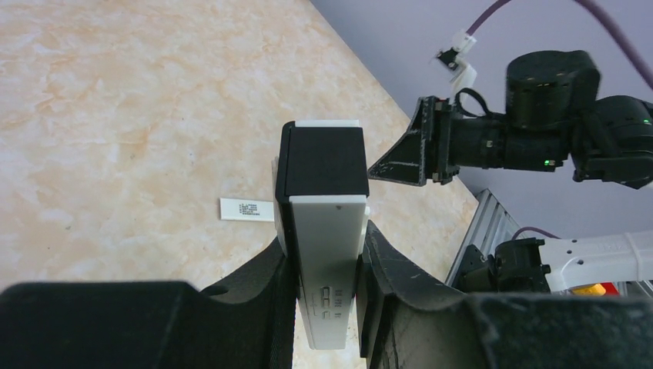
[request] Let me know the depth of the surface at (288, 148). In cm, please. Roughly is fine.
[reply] Depth: 9 cm.
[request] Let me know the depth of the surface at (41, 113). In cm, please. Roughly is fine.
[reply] Depth: 35 cm.
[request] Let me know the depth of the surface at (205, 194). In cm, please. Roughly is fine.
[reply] Depth: 41 cm.
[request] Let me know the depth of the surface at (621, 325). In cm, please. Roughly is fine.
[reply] Depth: 3 cm.
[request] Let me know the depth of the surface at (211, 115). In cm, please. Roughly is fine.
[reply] Depth: 47 cm.
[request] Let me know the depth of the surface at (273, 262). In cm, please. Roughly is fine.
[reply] Depth: 9 cm.
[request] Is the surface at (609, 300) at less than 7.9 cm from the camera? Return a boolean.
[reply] true
